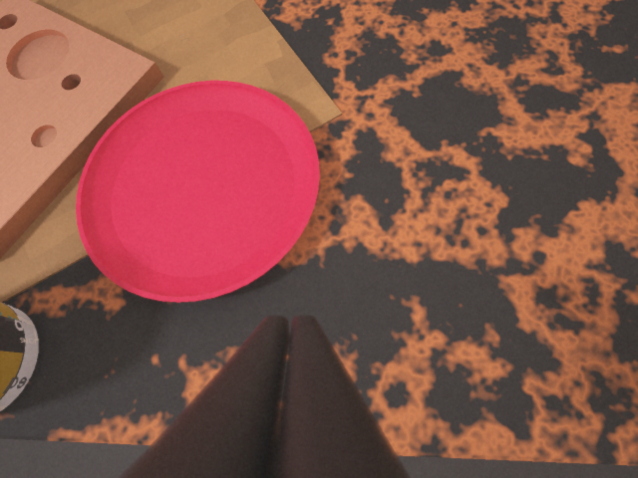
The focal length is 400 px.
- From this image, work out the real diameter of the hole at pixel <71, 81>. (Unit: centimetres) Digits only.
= 1.4
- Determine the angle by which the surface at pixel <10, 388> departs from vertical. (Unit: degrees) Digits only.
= 7
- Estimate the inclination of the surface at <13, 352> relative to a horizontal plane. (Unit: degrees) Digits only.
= 84
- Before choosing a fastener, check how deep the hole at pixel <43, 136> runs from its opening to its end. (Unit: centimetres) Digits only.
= 0.4
